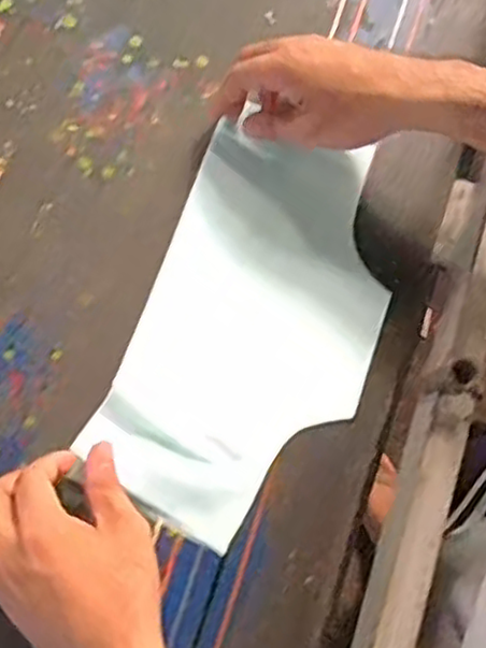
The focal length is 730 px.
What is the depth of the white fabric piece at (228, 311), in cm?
52.2
